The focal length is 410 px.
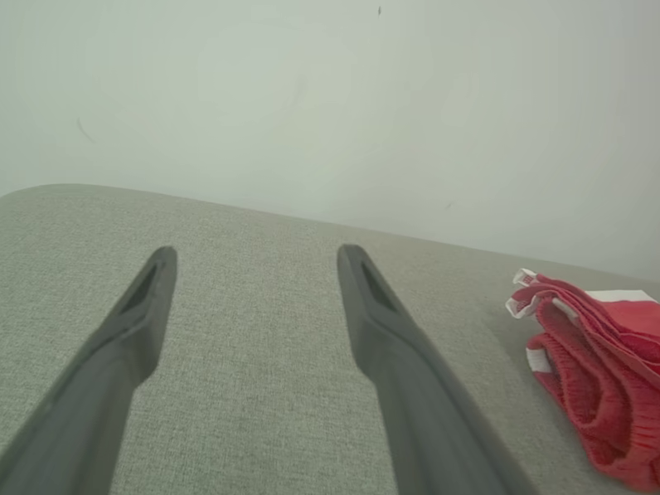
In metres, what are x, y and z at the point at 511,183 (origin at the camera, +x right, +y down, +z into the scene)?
(0.273, -0.098, 0.674)

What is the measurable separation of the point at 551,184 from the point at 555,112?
0.360ft

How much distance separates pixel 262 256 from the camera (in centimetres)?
36.7

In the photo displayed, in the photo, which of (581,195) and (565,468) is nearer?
(565,468)

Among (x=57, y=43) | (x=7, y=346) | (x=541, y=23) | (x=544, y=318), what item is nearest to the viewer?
(x=7, y=346)

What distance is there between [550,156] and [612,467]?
519 millimetres

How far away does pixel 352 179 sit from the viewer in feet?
2.11

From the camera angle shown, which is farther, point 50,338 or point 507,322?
point 507,322

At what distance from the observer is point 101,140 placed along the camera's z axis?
569 millimetres

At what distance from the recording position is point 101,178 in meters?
0.59

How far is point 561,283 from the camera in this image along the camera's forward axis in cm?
31.8

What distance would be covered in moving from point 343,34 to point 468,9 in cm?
16.4

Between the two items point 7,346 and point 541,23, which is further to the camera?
point 541,23

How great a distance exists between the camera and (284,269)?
35.7 centimetres

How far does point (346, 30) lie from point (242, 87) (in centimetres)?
16.1

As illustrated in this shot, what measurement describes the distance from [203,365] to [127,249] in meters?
0.15

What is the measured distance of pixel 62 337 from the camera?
0.761ft

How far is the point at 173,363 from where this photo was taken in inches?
9.36

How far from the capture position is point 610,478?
0.842 feet

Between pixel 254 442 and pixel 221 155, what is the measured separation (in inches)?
18.87

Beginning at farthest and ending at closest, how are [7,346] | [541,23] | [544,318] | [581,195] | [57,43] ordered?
1. [581,195]
2. [541,23]
3. [57,43]
4. [544,318]
5. [7,346]

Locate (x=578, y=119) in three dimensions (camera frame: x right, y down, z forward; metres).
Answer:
(0.353, -0.185, 0.642)

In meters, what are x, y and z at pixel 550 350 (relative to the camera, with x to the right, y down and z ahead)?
(0.147, 0.070, 0.299)
